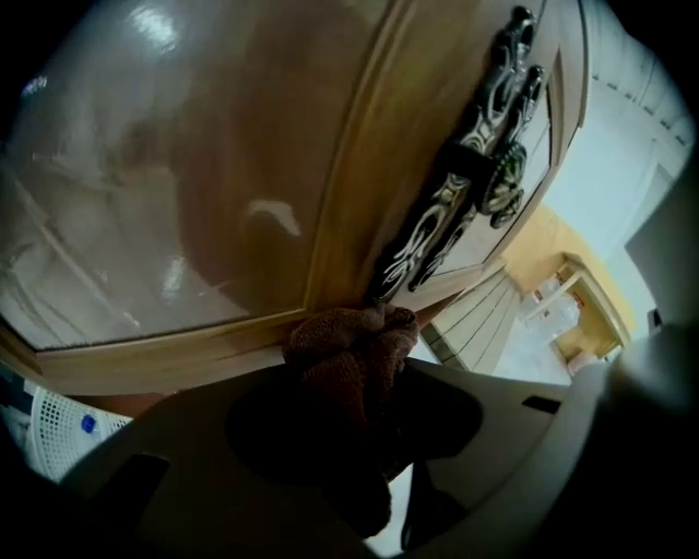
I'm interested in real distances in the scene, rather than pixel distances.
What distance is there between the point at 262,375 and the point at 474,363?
739mm

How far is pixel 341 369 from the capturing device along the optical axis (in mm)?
64

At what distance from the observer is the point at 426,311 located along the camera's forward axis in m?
0.379

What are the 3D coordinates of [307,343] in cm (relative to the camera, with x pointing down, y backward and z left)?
(3.0, -7.2, 2.1)

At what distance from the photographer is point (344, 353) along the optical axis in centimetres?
7.0

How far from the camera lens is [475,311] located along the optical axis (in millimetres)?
731

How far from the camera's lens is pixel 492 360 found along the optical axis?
0.549 metres

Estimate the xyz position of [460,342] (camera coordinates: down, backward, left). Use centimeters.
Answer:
(25.1, -55.8, -42.7)

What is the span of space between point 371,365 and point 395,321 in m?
0.036

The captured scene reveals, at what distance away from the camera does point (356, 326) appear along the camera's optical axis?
0.269 feet

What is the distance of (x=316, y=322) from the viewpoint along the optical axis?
0.077 metres

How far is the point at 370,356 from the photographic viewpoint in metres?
0.073

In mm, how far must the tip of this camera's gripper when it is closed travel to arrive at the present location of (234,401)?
84

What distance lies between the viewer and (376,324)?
0.087 metres

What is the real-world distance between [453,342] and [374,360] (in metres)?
0.640

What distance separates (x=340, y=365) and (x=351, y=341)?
1.6 centimetres

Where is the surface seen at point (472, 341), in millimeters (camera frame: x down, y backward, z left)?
(266, -586, -513)

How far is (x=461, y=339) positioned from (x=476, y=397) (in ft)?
2.285

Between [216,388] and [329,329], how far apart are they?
0.055 m
